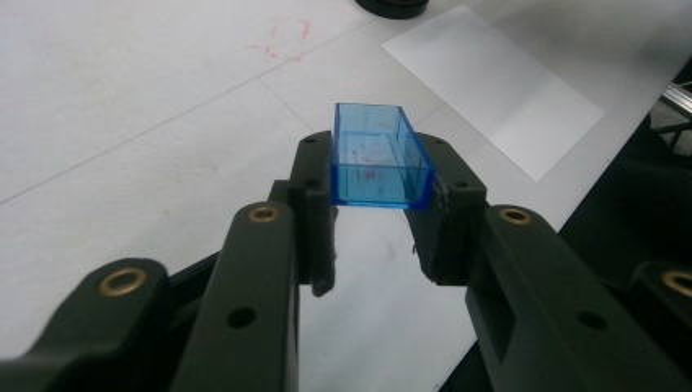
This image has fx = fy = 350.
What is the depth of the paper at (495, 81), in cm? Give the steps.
True span ≈ 14.5 cm
Edges: (428, 22), (570, 147)
Apparent span = √((570 - 428)² + (147 - 22)²) = 189 px
Depth = focal length × true span / apparent span = 350 × 14.5 / 189 = 26.9 cm
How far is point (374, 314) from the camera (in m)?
0.169
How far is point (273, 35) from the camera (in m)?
0.251
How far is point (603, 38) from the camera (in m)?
0.318
